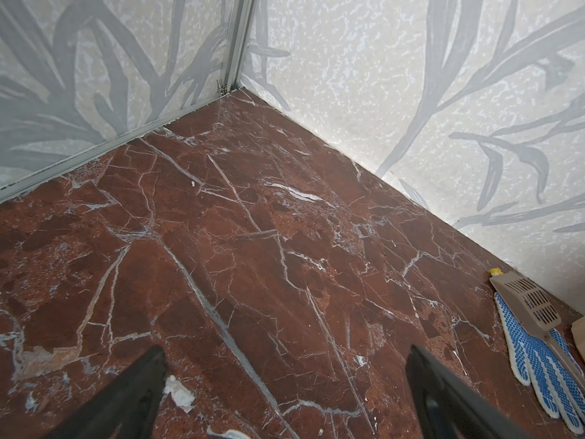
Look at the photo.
Comparing the spot at pixel (191, 286) with the spot at pixel (511, 390), the object at greater depth is the spot at pixel (511, 390).
Depth-wise, of the spot at pixel (484, 119) and the spot at pixel (162, 146), the nearer is the spot at pixel (162, 146).
The distance separating the spot at pixel (484, 119) and the spot at pixel (459, 239) is roughly 214 millimetres.
The straight-line distance between the spot at pixel (191, 286) and the spot at pixel (166, 204) is 101 millimetres.
Seen from the camera, the spot at pixel (459, 239) lies at a depth of 510 millimetres.
